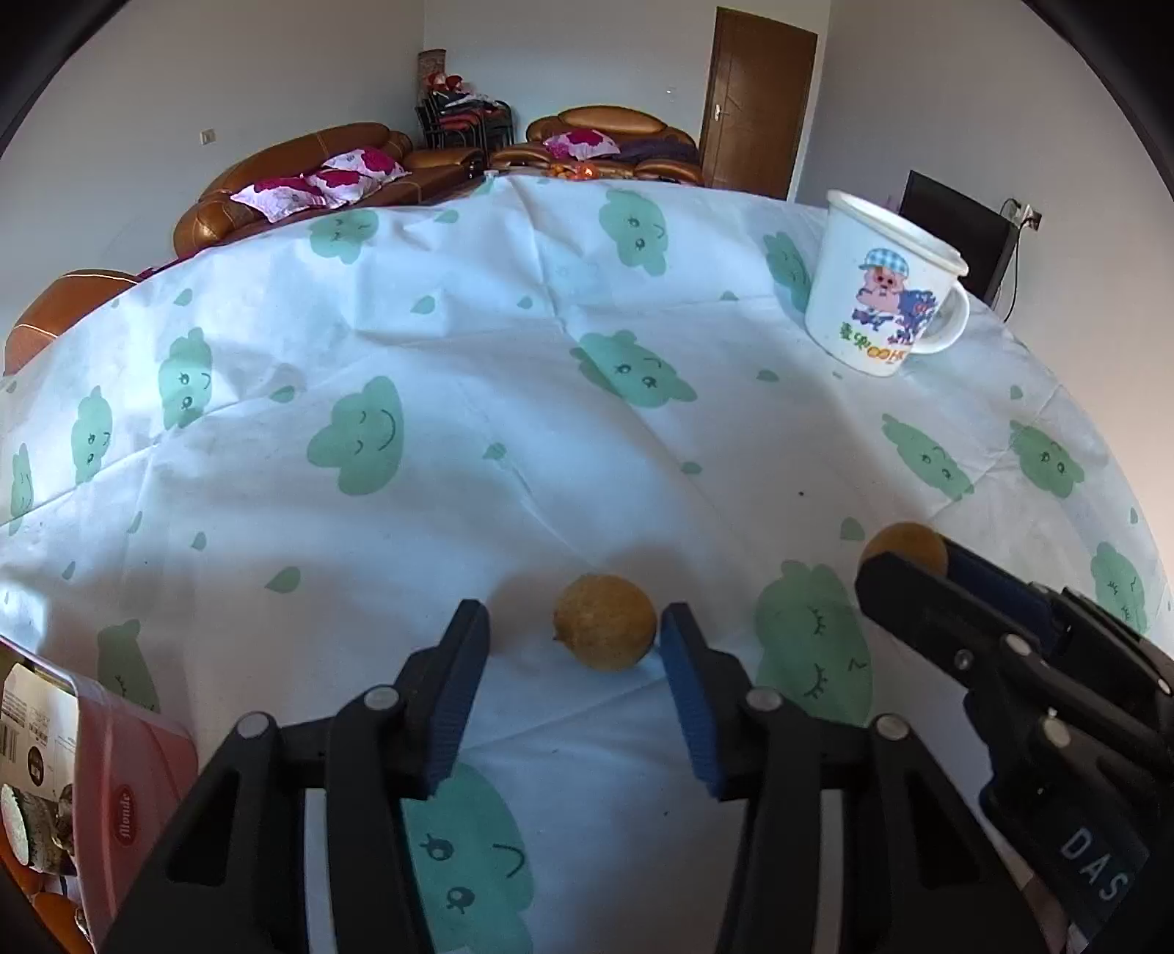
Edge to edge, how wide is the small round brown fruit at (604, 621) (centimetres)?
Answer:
Just about 2.6 cm.
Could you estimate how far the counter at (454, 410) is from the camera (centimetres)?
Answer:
17.6 cm from the camera.
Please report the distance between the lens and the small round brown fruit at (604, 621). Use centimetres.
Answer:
I'd say 10.5 cm.
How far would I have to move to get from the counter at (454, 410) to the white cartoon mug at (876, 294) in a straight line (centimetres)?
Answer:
Straight line: 23.1 cm.
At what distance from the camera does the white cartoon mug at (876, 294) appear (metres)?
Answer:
Close to 0.188 m.
